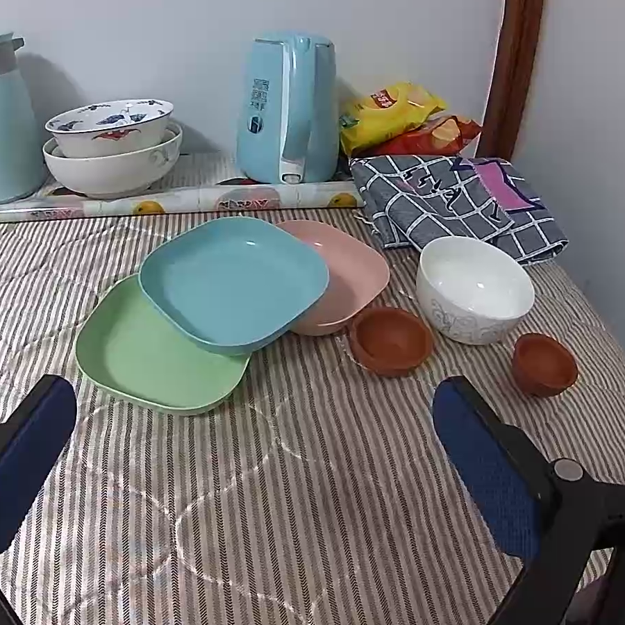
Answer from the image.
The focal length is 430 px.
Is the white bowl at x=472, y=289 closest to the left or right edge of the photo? Right
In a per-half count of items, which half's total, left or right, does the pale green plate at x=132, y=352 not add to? Right
